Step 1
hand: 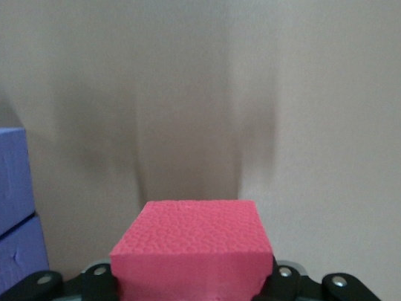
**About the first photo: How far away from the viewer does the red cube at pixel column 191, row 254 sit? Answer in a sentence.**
The camera sees the red cube at pixel column 191, row 254 at a depth of 109 millimeters.

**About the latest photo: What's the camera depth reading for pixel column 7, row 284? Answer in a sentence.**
The photo places pixel column 7, row 284 at a depth of 178 millimeters.

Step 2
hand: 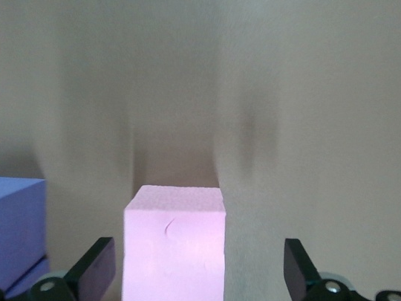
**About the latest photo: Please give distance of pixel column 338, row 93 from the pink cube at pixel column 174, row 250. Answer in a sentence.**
The actual distance between pixel column 338, row 93 and the pink cube at pixel column 174, row 250 is close to 165 millimeters.

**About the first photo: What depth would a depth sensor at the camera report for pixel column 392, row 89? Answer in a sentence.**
Along the camera's viewing axis, pixel column 392, row 89 is 181 millimeters out.

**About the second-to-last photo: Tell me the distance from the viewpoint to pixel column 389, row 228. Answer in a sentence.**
Along the camera's viewing axis, pixel column 389, row 228 is 201 millimeters out.

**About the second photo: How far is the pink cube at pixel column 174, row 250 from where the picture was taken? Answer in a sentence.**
The distance between the camera and the pink cube at pixel column 174, row 250 comes out to 155 millimeters.

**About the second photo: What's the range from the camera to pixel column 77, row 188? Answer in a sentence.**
Seen from the camera, pixel column 77, row 188 lies at a depth of 224 millimeters.

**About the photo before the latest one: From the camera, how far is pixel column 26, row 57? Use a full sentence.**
The distance between the camera and pixel column 26, row 57 comes out to 187 millimeters.

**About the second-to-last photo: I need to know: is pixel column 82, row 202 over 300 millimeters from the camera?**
No.

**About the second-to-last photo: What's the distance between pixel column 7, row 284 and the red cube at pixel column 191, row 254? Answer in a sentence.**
The estimated distance from the red cube at pixel column 191, row 254 to pixel column 7, row 284 is 137 millimeters.

